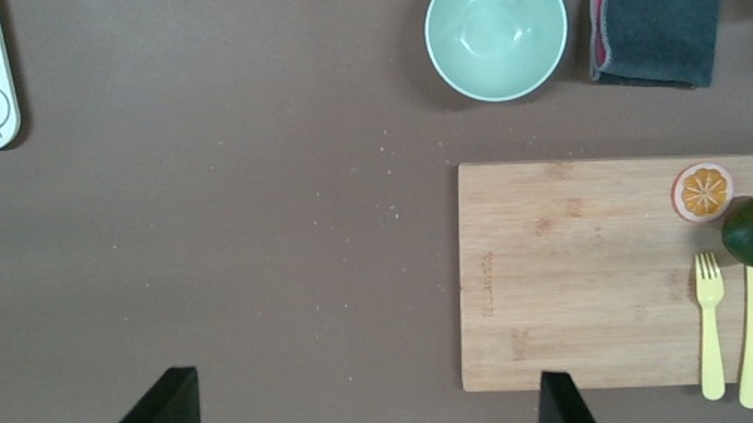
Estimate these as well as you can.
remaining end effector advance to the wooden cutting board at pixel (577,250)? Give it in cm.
39.7
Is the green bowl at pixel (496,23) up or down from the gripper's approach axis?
up
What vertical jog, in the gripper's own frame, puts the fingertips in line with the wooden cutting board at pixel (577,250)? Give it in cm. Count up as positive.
-6.1
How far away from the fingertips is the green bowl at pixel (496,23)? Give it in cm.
42.2
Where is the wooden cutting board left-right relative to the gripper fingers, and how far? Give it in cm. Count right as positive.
17.6
